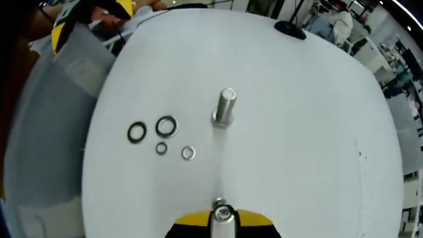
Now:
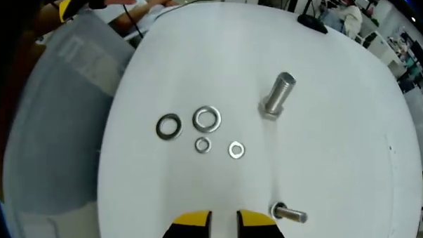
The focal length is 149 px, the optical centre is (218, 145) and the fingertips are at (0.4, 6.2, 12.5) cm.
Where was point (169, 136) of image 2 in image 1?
[137, 140]
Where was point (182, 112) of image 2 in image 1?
[148, 120]
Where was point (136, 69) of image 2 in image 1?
[115, 79]
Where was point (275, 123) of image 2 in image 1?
[225, 131]
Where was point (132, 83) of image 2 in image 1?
[112, 92]
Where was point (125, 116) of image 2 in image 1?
[104, 122]
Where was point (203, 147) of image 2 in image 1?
[162, 150]
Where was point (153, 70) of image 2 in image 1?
[129, 81]
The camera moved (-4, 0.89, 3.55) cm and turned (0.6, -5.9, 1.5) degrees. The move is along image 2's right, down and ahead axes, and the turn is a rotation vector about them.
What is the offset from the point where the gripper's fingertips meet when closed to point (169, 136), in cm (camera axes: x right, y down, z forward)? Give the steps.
In image 1: (137, 140)
Lens distortion: too large to triangulate
Estimated depth ~ 17.3 cm
Right of the camera ~ -6.0 cm
Down from the camera ~ -1.1 cm
From the fingertips = (right, down, depth) - fingertips = (-6.0, -1.1, 17.3) - (0.4, 6.2, 12.5) = (-6.4, -7.3, 4.8) cm
Between the fingers? no
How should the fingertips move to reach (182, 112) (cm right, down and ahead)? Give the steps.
In image 1: (148, 120)
Lens distortion: too large to triangulate
Estimated depth ~ 18.3 cm
Right of the camera ~ -4.6 cm
Down from the camera ~ -4.1 cm
From the fingertips = (right, down, depth) - fingertips = (-4.6, -4.1, 18.3) - (0.4, 6.2, 12.5) = (-5.0, -10.3, 5.8) cm
Between the fingers? no
